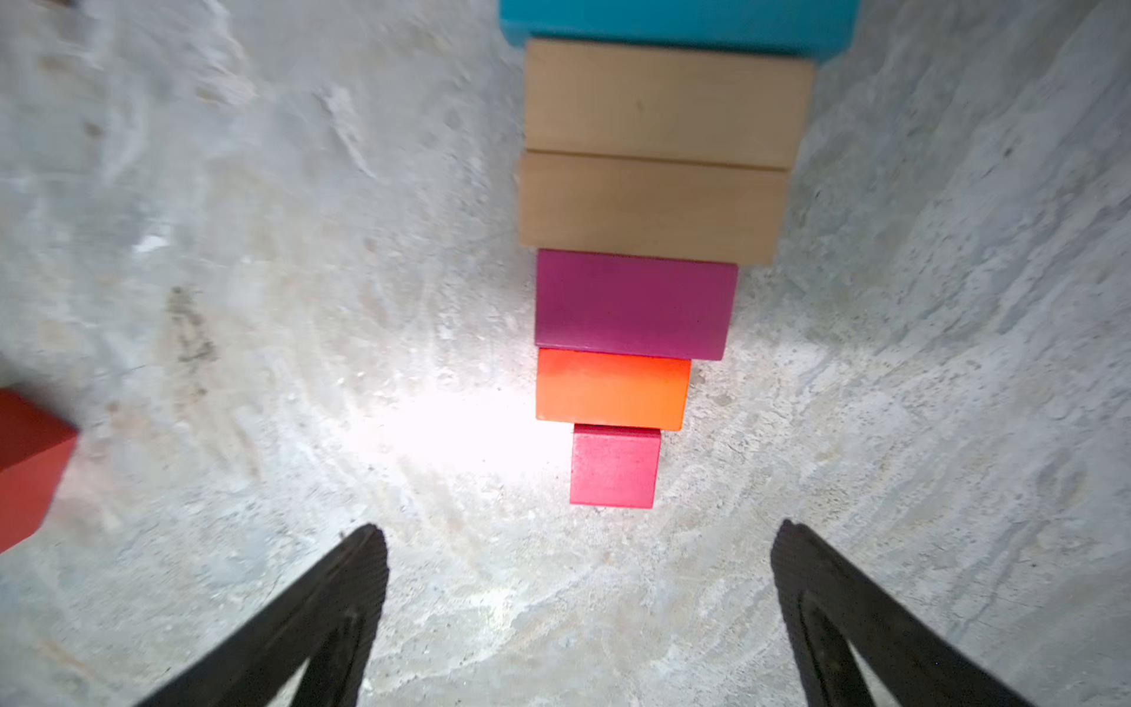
Suppose the wrist-camera picture is spun 180 degrees. Of the magenta bar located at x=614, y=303 or the wooden block located at x=614, y=99, which ends up closer to the image's top?
Answer:
the magenta bar
Zoomed in at the top of this image and scrolling down, which of the magenta bar or the wooden block located at x=614, y=99 comes into view first?
Answer:
the wooden block
